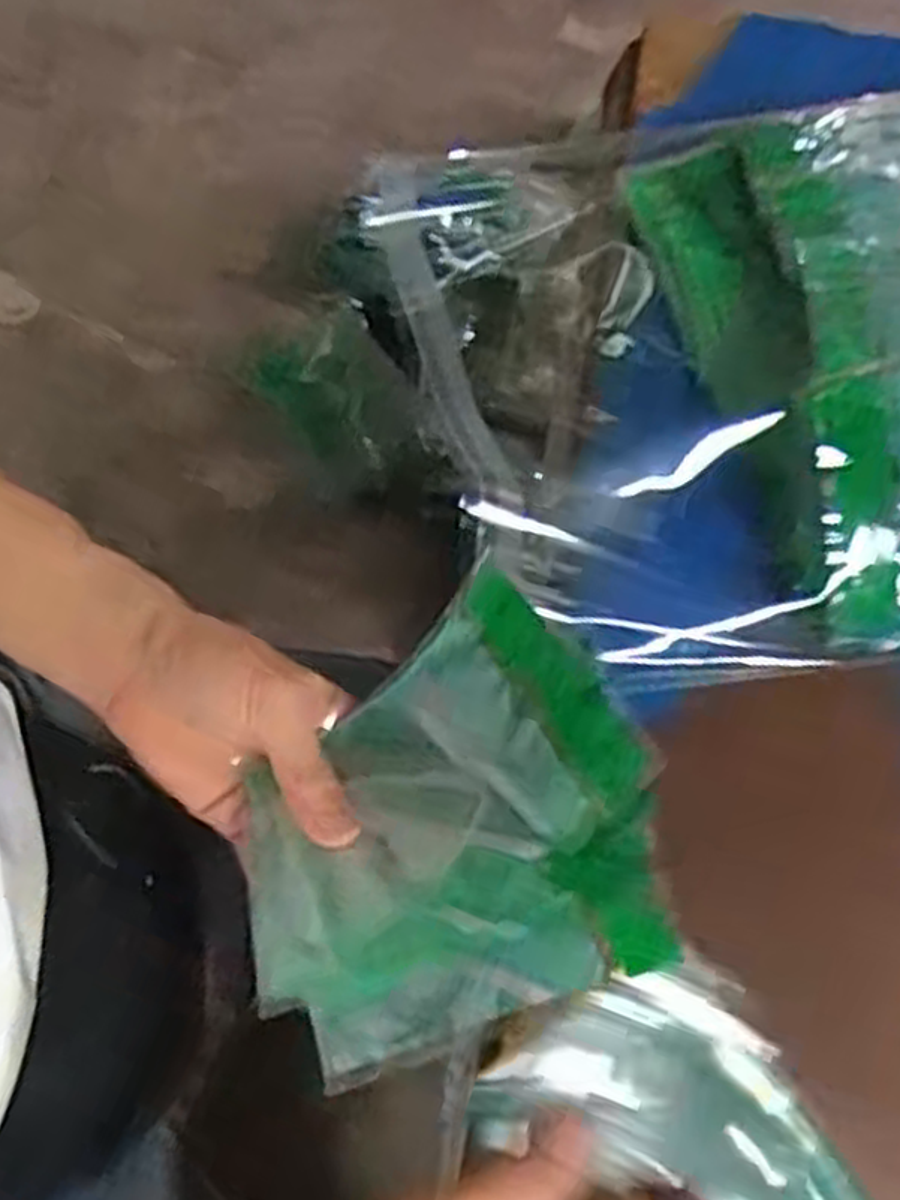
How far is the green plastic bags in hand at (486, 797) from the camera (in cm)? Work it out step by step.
Endpoints: (249, 920), (652, 758)
Real size ~ 15.7 cm
Apparent size = sqrt((652 - 249)**2 + (920 - 758)**2) = 434 px
Focal length ~ 1070 px
Depth = focal length * real size / apparent size = 1070 * 15.7 / 434 = 38.7 cm
